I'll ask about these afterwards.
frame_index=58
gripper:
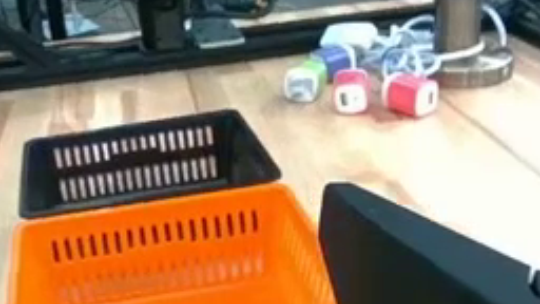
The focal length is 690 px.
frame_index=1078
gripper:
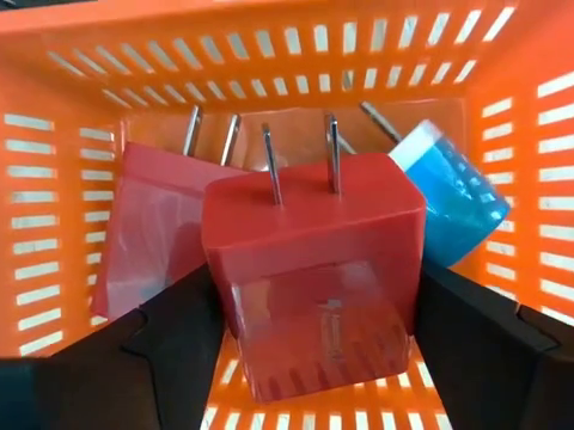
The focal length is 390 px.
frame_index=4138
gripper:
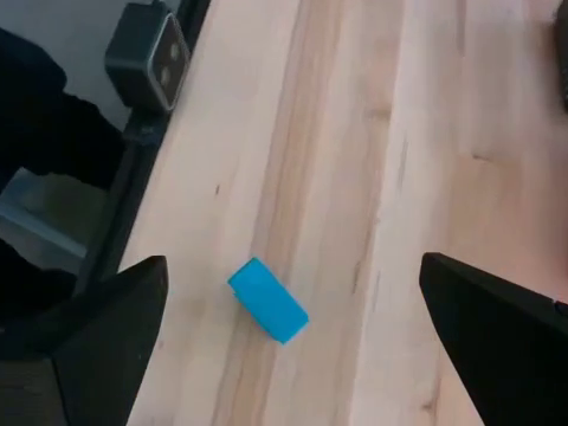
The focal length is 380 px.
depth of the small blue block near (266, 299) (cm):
15.9
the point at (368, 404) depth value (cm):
20.5
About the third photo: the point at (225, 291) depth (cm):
21.7
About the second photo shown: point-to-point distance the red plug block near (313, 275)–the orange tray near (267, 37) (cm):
5.8
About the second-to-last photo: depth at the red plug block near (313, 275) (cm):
8.3
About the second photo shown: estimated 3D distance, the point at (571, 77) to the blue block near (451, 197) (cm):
3.7
